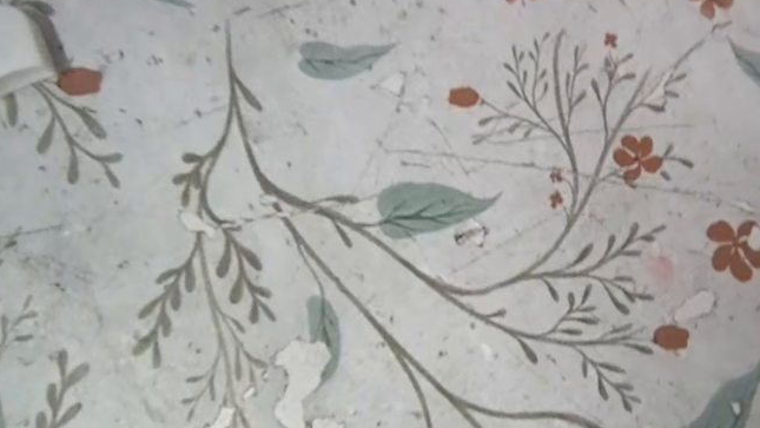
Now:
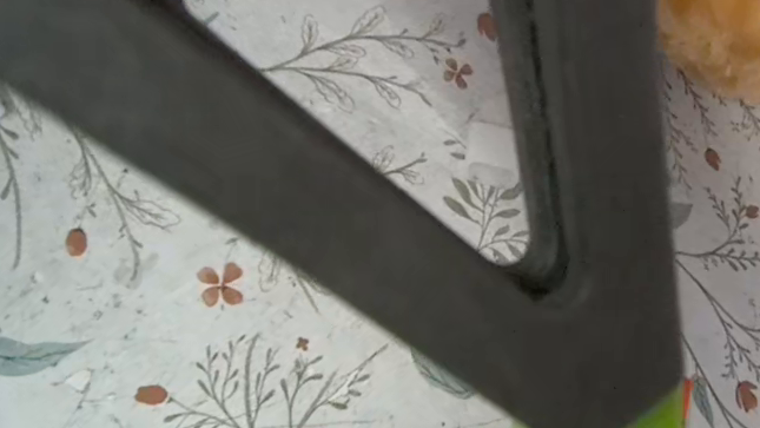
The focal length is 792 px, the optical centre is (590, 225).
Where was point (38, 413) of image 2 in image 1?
[361, 116]
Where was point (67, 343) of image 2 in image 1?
[379, 45]
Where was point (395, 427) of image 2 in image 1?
[719, 131]
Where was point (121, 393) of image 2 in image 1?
[435, 95]
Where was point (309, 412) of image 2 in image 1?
[624, 114]
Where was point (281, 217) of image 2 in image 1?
moved
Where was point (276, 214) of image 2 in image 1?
moved
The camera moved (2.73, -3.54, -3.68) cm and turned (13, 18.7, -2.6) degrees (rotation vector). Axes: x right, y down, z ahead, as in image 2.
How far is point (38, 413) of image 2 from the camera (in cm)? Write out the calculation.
In image 1: (361, 116)
Lens distortion: small, but non-square pixels can throw off triangulation
Depth ≈ 22.2 cm
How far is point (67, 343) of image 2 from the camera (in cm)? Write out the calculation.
In image 1: (379, 45)
Lens distortion: small, but non-square pixels can throw off triangulation
Depth ≈ 23.1 cm
